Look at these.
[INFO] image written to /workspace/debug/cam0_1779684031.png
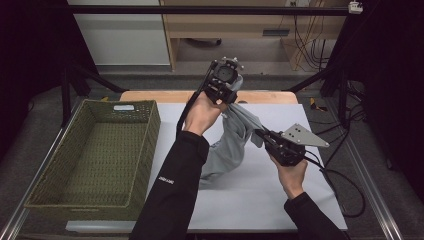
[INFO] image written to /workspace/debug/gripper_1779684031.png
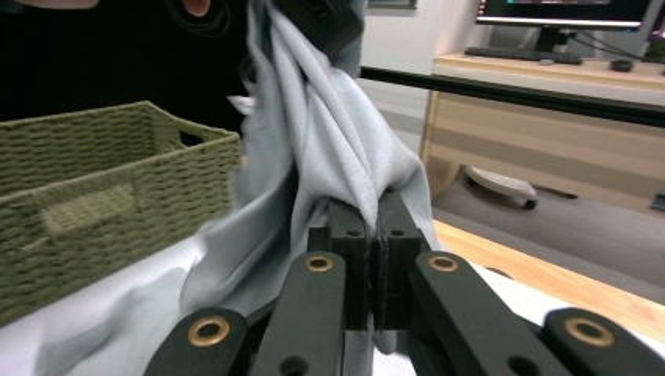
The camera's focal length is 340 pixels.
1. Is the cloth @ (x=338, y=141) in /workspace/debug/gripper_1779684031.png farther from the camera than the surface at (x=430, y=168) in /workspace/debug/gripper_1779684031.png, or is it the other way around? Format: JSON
{"value": "surface at (x=430, y=168) in /workspace/debug/gripper_1779684031.png"}
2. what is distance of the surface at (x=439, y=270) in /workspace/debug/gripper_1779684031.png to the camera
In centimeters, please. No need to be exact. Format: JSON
{"value_cm": 7}
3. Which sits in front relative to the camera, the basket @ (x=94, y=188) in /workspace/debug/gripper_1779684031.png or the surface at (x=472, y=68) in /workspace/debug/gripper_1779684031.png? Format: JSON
{"value": "basket @ (x=94, y=188) in /workspace/debug/gripper_1779684031.png"}
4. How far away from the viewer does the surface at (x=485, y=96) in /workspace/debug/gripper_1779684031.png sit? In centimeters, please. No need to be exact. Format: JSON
{"value_cm": 101}
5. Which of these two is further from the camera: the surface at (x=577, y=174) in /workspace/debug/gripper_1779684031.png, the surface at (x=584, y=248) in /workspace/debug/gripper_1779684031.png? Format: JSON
{"value": "surface at (x=584, y=248) in /workspace/debug/gripper_1779684031.png"}
